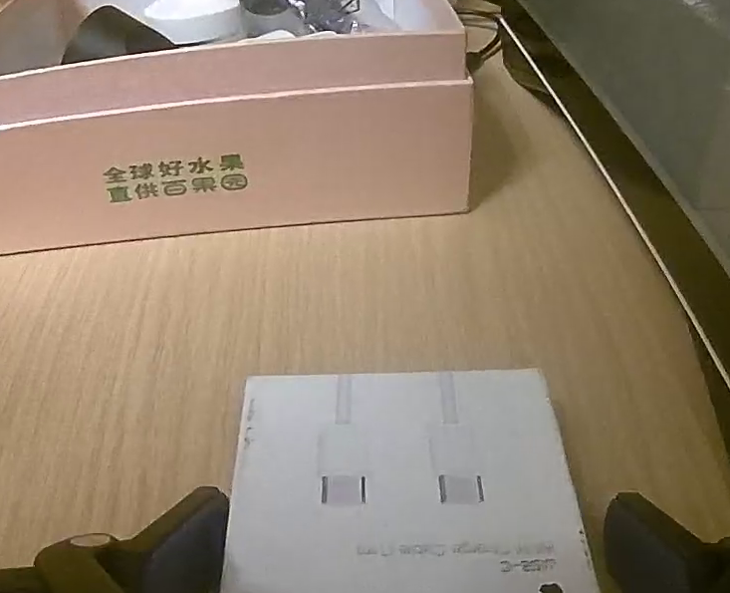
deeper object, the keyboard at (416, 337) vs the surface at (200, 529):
no keyboard in view
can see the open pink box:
yes
